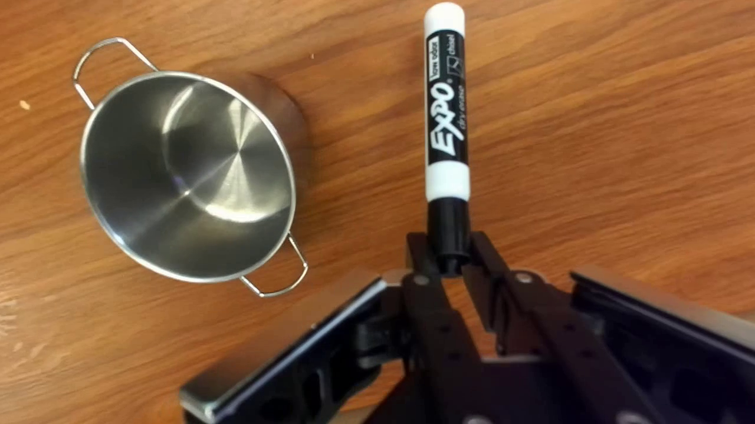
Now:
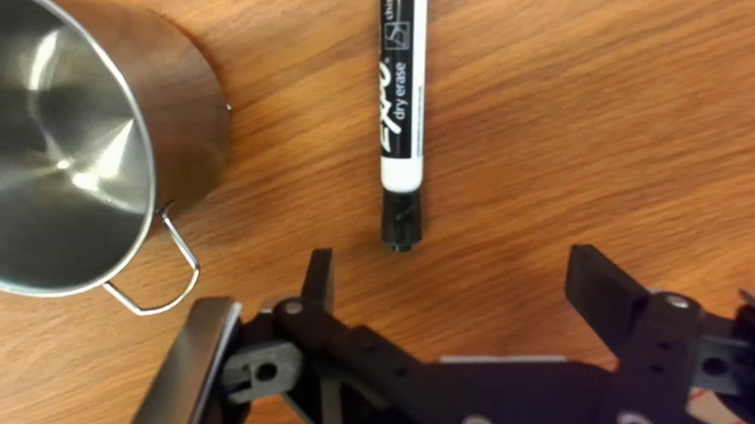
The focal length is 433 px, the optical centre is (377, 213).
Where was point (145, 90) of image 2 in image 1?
[290, 149]
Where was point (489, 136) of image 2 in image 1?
[500, 174]
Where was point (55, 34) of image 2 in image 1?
[187, 89]
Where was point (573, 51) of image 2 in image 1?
[561, 118]
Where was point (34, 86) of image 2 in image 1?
[166, 130]
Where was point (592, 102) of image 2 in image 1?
[574, 153]
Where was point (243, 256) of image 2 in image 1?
[310, 255]
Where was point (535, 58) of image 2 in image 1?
[535, 121]
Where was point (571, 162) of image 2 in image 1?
[557, 193]
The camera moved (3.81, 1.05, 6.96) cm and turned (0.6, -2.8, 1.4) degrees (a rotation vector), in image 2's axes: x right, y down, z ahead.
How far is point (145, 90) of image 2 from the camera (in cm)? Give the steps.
In image 1: (290, 149)
Lens distortion: small
With the camera's turn undone = (290, 149) rotated by (-0.6, 2.8, -1.4) degrees = (310, 156)
Disparity in x = 310 - 145 = 165 px
Pixels from centre = 310 - 377 = -67 px
Depth = (focal length * move right - pixels from centre * move ahead) / disparity = (433 * 3.81 - (-67) * 6.96) / 165 = (1649.73 - (-466.32)) / 165 = 2116.05 / 165 = 12.8 cm
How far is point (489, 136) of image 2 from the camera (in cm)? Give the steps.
In image 1: (500, 174)
Lens distortion: small
With the camera's turn undone = (500, 174) rotated by (-0.6, 2.8, -1.4) degrees = (522, 175)
Disparity in y = 175 - 136 = 39 px
Pixels from centre = 175 - 213 = -38 px
Depth = (focal length * move down - pixels from centre * move ahead) / disparity = (433 * 1.05 - (-38) * 6.96) / 39 = (454.65 - (-264.48)) / 39 = 719.13 / 39 = 18.4 cm
